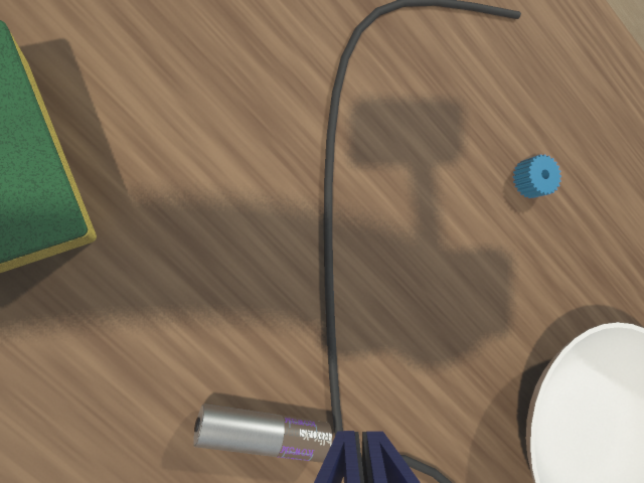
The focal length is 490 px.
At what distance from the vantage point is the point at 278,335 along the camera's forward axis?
0.275 m

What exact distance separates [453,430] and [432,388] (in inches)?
1.19

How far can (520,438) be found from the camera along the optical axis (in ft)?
1.059

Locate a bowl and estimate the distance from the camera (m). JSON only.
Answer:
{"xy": [591, 410], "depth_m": 0.339}

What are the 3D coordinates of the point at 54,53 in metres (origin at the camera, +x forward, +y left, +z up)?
(0.249, 0.137, 0.096)

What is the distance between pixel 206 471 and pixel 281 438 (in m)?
0.045

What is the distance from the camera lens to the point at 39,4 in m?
0.249

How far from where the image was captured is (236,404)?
0.265 m

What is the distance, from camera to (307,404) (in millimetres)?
278

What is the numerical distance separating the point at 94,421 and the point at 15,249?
0.315ft

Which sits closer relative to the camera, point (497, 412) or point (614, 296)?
point (497, 412)

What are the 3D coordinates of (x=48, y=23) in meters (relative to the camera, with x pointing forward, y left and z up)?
(0.250, 0.140, 0.112)

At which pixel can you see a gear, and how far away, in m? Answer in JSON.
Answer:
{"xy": [536, 176], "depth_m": 0.325}

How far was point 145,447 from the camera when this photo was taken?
248 mm

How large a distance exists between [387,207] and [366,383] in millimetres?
108

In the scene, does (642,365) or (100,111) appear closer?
(100,111)

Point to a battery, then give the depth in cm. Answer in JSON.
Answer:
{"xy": [262, 434], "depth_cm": 24.7}

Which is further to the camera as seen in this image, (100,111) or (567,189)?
(567,189)

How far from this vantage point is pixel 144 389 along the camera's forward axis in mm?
250

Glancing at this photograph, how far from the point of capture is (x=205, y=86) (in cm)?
27.3
